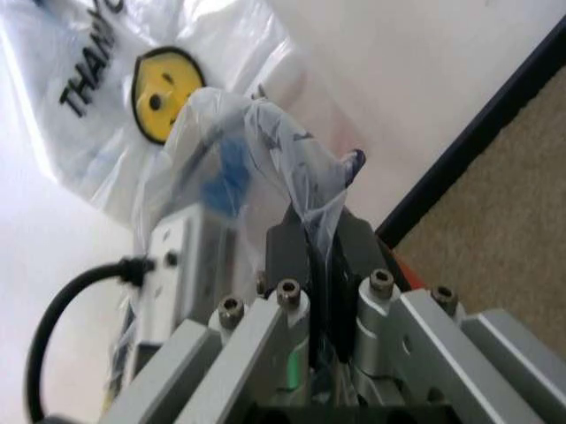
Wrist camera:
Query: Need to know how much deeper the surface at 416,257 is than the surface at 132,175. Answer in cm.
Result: 10.7 cm
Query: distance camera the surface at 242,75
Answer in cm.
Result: 28.7 cm
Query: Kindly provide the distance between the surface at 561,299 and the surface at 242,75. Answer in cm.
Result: 40.8 cm
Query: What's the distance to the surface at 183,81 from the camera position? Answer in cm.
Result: 30.1 cm
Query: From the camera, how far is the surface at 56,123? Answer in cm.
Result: 32.4 cm
